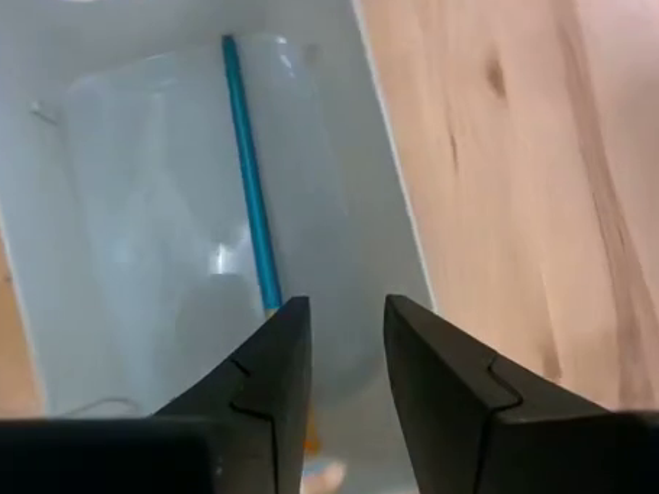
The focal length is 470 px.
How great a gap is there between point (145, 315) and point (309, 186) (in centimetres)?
9.8

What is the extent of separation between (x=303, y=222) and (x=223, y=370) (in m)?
0.16

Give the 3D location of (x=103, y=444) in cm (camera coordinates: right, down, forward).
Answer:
(-1.7, 1.5, 3.5)

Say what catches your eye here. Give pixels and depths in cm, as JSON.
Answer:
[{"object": "blue-handled brush", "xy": [252, 187], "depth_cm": 22.0}, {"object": "grey bin", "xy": [90, 303], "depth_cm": 20.5}]

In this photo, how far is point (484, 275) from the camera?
23.4 centimetres

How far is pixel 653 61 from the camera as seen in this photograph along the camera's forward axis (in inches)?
9.63

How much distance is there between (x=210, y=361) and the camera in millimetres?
220

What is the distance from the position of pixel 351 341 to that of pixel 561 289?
109 mm

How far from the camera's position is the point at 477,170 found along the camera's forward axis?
0.772 ft

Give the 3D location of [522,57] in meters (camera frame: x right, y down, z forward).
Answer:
(0.096, -0.095, 0.237)

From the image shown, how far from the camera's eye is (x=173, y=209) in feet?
0.72

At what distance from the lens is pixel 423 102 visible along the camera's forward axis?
0.23 meters

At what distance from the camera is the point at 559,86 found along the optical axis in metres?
0.24

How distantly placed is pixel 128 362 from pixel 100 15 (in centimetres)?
15.3

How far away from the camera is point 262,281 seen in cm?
21.8
